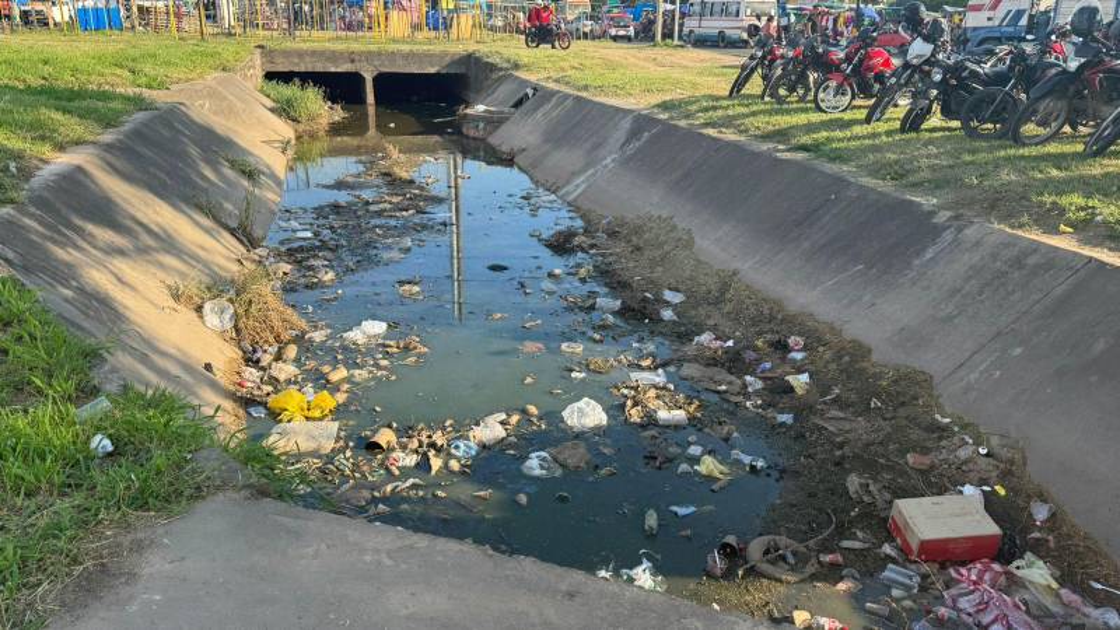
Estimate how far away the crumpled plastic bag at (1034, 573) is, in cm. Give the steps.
Edges: (1016, 559), (1058, 588)
Physical span ~ 24.0 cm
Apparent span = sqrt((1058 - 1016)**2 + (588 - 559)**2) = 51 px
Focal length ~ 780 px
Depth = focal length * physical span / apparent span = 780 * 24.0 / 51 = 367.1 cm
